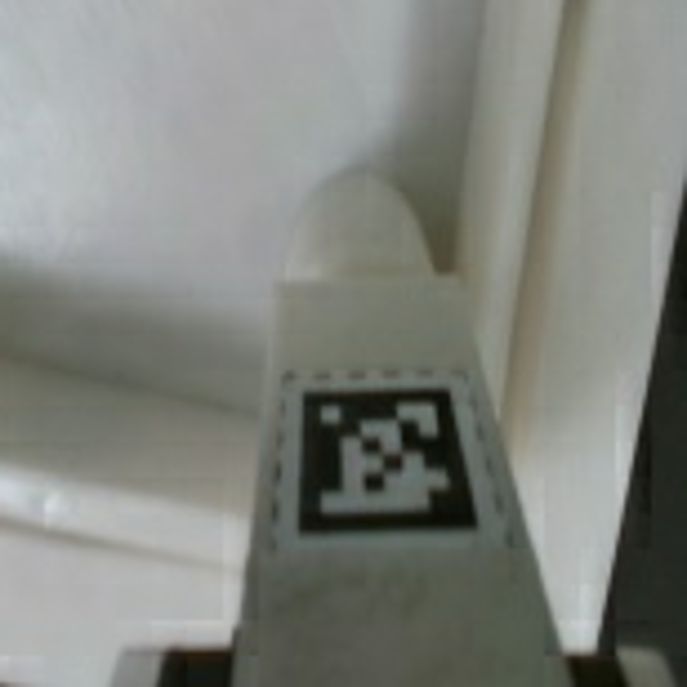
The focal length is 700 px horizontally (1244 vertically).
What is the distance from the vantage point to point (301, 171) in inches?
5.74

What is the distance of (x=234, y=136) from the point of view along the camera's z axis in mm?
144

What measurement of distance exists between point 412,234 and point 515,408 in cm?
2.6

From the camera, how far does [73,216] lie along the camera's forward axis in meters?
0.15

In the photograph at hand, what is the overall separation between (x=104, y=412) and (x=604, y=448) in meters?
0.10

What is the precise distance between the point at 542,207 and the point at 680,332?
0.184ft

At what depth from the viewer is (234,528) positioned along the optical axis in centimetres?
13.3

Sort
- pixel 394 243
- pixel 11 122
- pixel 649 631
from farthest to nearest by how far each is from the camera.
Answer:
pixel 649 631 > pixel 11 122 > pixel 394 243

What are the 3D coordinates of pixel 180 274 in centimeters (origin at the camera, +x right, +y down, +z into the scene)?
(-3.5, -0.8, 15.0)

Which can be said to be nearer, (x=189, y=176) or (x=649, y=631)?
(x=189, y=176)

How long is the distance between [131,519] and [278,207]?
4.6 cm

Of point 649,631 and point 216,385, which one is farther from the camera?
point 649,631

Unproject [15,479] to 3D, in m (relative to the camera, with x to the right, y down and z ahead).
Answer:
(-0.062, 0.015, 0.134)

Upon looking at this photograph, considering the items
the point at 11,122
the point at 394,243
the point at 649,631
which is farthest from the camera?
the point at 649,631

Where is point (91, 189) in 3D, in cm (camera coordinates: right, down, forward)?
(-5.2, -1.8, 14.6)

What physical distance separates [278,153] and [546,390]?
2.34 inches

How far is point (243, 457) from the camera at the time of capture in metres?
0.15

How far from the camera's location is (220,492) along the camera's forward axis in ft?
0.45

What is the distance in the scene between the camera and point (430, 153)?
0.15m

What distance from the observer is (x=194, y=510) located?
13.5 cm

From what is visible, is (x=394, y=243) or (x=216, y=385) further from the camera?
(x=216, y=385)

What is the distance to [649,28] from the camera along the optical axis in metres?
0.12

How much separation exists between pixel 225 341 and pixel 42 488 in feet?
0.13
